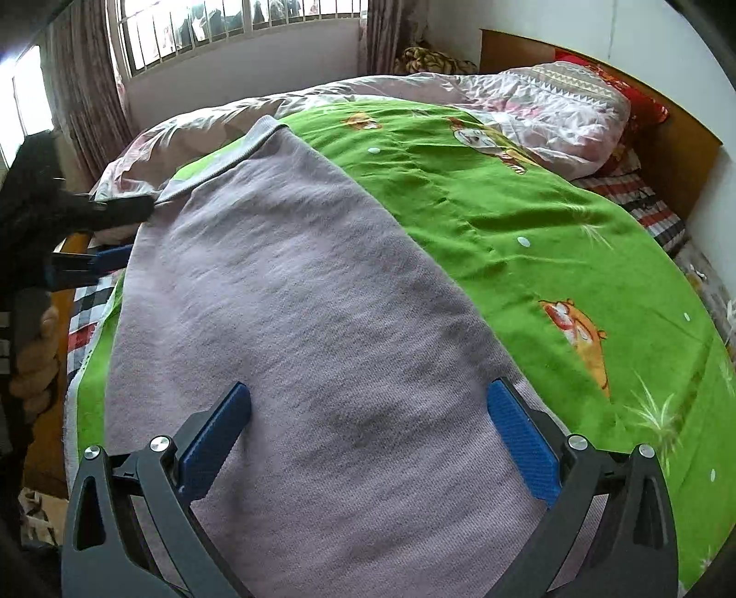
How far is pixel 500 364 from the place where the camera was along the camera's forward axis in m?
0.105

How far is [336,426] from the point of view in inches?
3.80

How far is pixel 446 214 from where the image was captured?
0.529 feet

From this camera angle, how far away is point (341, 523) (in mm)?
79

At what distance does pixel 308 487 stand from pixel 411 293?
0.089m

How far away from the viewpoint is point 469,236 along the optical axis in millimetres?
152

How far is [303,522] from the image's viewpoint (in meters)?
0.079

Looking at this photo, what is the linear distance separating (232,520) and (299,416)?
2.13 inches

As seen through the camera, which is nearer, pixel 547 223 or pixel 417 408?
pixel 417 408

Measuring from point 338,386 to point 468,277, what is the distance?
0.083 meters

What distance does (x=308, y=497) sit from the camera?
8.4cm

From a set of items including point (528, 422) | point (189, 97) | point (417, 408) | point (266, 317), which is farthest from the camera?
point (189, 97)

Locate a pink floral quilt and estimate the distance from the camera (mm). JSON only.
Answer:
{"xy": [528, 96], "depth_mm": 736}

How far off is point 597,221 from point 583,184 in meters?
0.642

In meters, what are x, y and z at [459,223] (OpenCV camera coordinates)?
(0.052, -0.049, 0.157)

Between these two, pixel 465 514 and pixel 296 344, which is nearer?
pixel 465 514

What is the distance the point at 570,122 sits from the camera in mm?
595

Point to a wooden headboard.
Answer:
(680,134)

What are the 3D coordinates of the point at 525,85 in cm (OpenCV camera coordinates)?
(61.6, -88.5, 75.4)
